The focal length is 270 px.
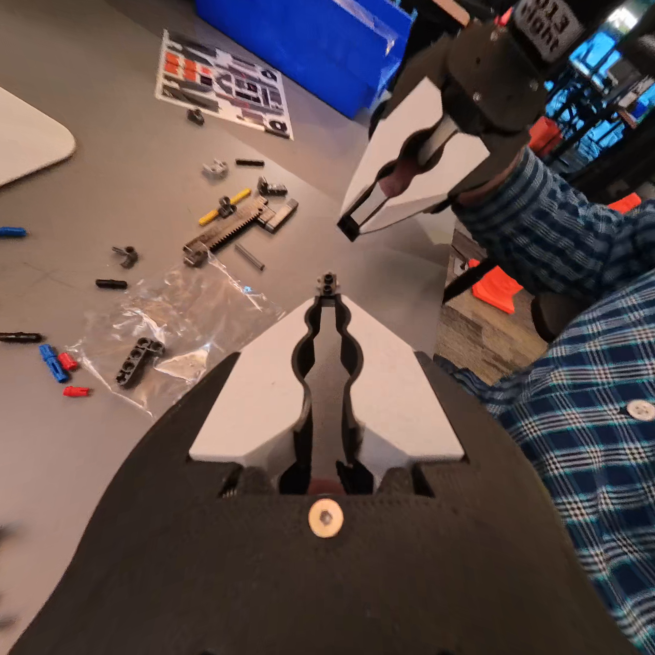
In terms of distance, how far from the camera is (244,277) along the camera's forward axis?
9.04 inches

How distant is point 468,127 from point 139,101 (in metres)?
0.31

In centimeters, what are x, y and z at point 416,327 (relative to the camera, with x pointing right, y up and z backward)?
(9.1, 0.0, -28.1)

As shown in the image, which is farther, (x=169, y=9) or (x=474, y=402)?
(x=169, y=9)

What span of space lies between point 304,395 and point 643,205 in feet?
1.36

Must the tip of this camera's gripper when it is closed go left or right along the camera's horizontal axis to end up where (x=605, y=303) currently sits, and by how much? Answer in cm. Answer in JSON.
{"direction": "right", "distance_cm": 21.5}

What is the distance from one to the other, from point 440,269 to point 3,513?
39.5 centimetres

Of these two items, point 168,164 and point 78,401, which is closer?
point 78,401

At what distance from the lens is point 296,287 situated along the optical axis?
24.6 centimetres

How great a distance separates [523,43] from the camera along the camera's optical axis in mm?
177

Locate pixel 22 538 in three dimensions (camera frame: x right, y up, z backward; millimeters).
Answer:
(-137, -94, -123)

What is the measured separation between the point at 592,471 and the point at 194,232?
0.30 meters

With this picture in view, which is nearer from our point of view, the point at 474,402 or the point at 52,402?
the point at 474,402

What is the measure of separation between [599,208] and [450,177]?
0.24 meters

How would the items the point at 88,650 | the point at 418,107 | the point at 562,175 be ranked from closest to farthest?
the point at 88,650
the point at 418,107
the point at 562,175

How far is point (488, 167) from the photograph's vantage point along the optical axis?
181mm

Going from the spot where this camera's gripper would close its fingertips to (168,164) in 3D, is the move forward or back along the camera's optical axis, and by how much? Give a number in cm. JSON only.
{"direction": "forward", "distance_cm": 10.1}

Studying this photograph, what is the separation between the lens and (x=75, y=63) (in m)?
0.26

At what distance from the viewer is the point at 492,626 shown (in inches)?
1.50

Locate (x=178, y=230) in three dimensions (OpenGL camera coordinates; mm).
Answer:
(-122, 80, -225)

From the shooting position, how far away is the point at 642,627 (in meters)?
0.11

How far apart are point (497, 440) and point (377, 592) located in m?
0.04

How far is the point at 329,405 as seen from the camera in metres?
0.21

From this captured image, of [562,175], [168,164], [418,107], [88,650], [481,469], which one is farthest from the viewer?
[562,175]

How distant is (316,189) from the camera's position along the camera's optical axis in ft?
1.05

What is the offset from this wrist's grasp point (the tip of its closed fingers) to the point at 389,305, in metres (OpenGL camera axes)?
(0.063, 0.007, -0.128)

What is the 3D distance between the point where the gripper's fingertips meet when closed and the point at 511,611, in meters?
0.13
